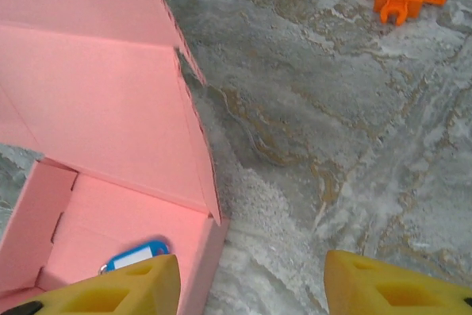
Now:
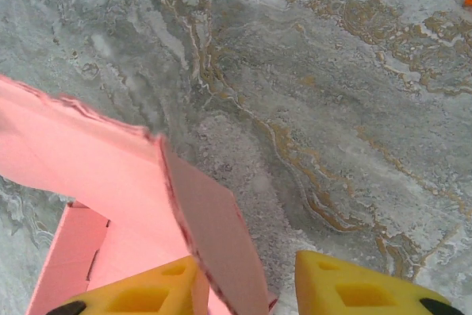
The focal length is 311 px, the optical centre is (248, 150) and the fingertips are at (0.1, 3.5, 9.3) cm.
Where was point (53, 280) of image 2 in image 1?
[14, 249]
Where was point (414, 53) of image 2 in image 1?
[328, 28]
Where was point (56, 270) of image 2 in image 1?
[17, 239]
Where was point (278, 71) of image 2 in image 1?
[227, 48]
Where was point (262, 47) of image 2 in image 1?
[214, 31]
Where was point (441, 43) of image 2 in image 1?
[346, 20]
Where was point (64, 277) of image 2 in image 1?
[26, 243]
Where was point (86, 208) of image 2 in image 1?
[54, 165]
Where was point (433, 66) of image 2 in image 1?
[342, 36]
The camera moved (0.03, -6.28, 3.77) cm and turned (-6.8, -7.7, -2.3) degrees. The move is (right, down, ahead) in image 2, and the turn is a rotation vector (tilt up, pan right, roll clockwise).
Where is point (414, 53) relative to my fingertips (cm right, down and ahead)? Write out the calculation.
In image 1: (328, 28)
Lens distortion: small
With the camera's turn undone = (328, 28) rotated by (6.8, 7.7, 2.3) degrees = (387, -20)
Shift in y = -20 - 53 = -73 px
Pixels from centre = -20 - 150 = -170 px
Depth = (focal length · move down - pixels from centre · move ahead) / shift = (311 · (-6.28) - (-170) · 3.77) / (-73) = (-1953.08 - (-640.9)) / (-73) = -1312.18 / (-73) = 18.0 cm
Right of the camera = (x - centre x) · depth / focal length = (414 - 248) · 18.0 / 311 = 9.6 cm
Down from the camera = (y - centre y) · depth / focal length = (53 - 150) · 18.0 / 311 = -5.6 cm
Offset = (right, down, depth) - fingertips = (9.6, -5.6, 18.0) - (0.1, 3.5, 9.3) = (9.5, -9.1, 8.7) cm
Would the fingertips close on that exact spot? no
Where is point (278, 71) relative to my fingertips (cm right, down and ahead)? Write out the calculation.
In image 1: (227, 48)
Lens distortion: small
With the camera's turn undone = (227, 48) rotated by (6.8, 7.7, 2.3) degrees = (274, 5)
Shift in y = 5 - 71 = -66 px
Pixels from centre = 5 - 150 = -145 px
Depth = (focal length · move down - pixels from centre · move ahead) / shift = (311 · (-6.28) - (-145) · 3.77) / (-66) = (-1953.08 - (-546.65)) / (-66) = -1406.43 / (-66) = 21.3 cm
Right of the camera = (x - centre x) · depth / focal length = (278 - 248) · 21.3 / 311 = 2.1 cm
Down from the camera = (y - centre y) · depth / focal length = (71 - 150) · 21.3 / 311 = -5.4 cm
Offset = (right, down, depth) - fingertips = (2.1, -5.4, 21.3) - (0.1, 3.5, 9.3) = (2.0, -8.9, 12.0) cm
Would the fingertips close on that exact spot? no
